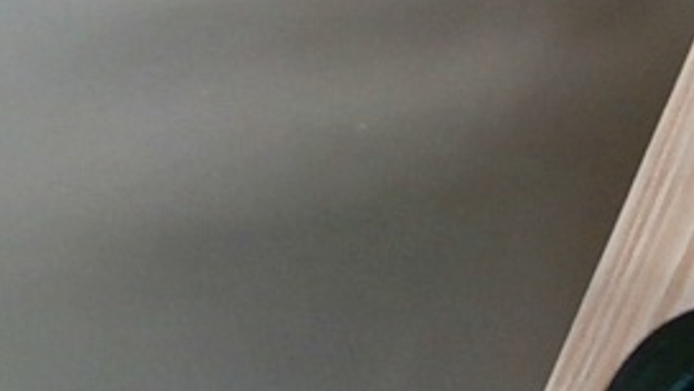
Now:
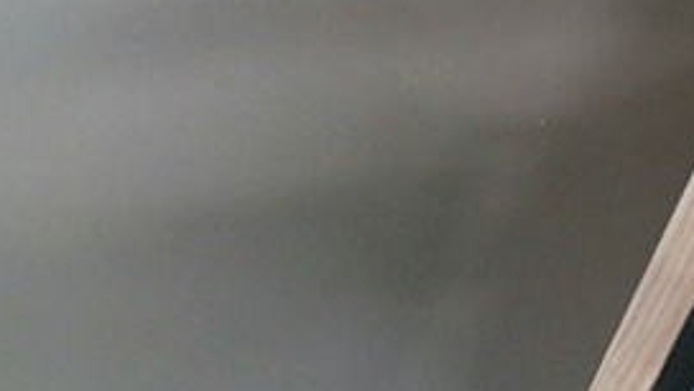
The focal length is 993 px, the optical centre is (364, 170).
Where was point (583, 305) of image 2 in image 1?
[432, 327]
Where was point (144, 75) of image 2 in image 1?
out of view
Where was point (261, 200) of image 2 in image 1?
[64, 230]
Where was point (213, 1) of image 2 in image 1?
out of view
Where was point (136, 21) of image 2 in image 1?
out of view
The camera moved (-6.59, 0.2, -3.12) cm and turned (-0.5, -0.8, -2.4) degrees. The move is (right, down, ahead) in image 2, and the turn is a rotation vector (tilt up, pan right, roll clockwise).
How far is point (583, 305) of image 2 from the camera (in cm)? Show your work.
Match in image 1: (432, 327)
Lens distortion: small
Corrected for the turn = (432, 327) rotated by (0.5, 0.8, 2.4) degrees = (439, 321)
Parallax in x = 439 − 583 = -144 px
Pixels from centre = 439 − 364 = 75 px
Depth = (focal length × move right − pixels from centre × move ahead) ÷ parallax = (993 × (-6.59) − 75 × (-3.12)) ÷ (-144) = (-6543.87 − (-234)) ÷ (-144) = -6309.87 ÷ (-144) = 43.8 cm
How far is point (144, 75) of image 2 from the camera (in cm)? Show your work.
Match in image 1: out of view, so can't triangulate
Depth by eye ≈ 37.8 cm
